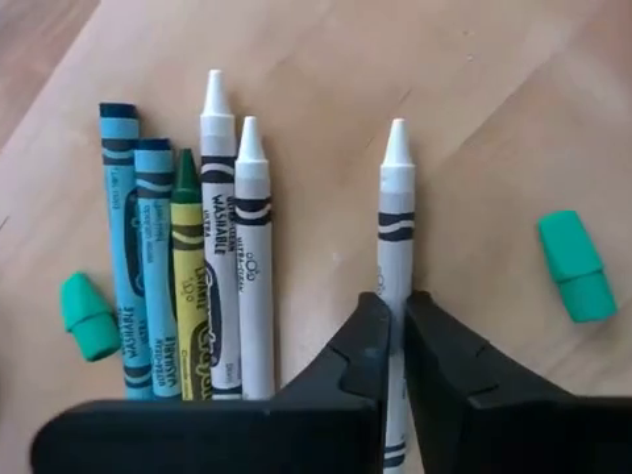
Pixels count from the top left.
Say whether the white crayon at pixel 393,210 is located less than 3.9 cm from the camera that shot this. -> No
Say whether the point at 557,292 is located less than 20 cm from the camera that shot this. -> Yes
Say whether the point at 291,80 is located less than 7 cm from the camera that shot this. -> No
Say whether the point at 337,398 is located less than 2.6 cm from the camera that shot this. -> No
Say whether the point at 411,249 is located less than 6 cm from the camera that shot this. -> No
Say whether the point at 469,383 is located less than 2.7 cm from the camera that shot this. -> No
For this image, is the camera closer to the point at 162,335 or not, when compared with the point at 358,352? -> No
